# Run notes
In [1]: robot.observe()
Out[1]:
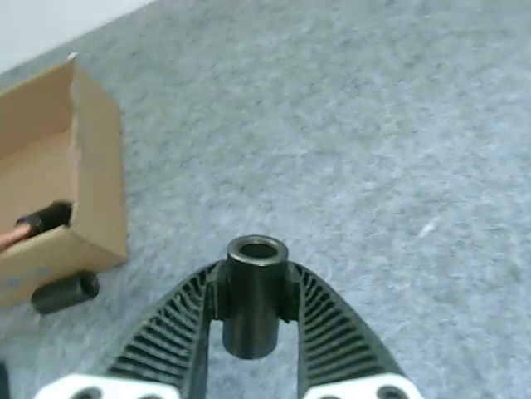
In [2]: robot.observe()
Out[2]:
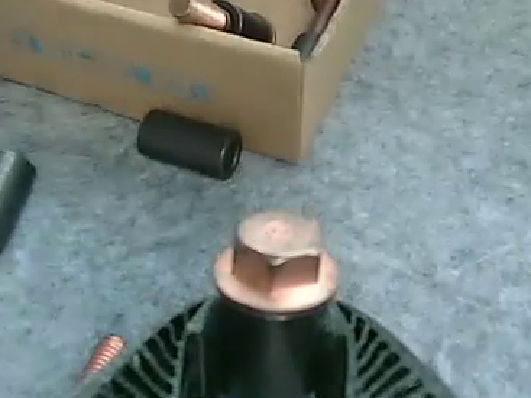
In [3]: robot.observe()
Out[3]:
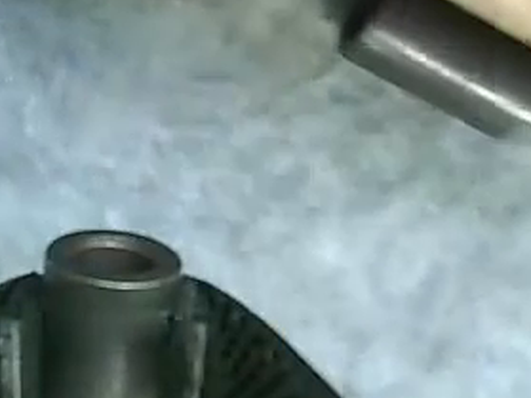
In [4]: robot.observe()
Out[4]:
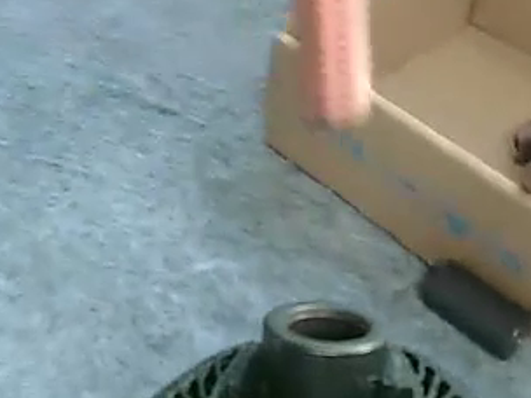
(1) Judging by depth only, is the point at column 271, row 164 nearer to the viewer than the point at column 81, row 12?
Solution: Yes.
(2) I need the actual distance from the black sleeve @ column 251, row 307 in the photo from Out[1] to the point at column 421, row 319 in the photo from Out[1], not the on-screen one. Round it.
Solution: approx 10 cm
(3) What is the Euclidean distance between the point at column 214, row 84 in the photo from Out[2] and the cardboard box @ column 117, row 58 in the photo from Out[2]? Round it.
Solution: Close to 4 cm.
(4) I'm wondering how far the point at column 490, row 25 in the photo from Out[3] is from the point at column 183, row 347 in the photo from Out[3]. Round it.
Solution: Around 7 cm.
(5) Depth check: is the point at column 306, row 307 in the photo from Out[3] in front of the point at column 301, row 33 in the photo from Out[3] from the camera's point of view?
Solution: No.
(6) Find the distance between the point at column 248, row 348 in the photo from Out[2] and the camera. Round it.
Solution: Roughly 11 cm from the viewpoint.
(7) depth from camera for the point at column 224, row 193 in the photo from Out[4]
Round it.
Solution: It's 30 cm away.
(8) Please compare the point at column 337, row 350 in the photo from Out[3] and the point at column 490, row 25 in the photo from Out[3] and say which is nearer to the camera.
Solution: I'd say the point at column 490, row 25 in the photo from Out[3].
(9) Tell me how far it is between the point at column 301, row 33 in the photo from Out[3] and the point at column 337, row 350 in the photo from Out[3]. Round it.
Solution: It's about 7 cm.
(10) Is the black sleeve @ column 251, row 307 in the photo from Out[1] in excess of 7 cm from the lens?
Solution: Yes.
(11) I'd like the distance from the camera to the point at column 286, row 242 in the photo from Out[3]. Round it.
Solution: I'd say 17 cm.
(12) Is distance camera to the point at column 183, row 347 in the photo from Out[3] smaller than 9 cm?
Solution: No.
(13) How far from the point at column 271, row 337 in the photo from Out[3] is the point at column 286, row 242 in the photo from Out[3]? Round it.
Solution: Somewhere around 6 cm.
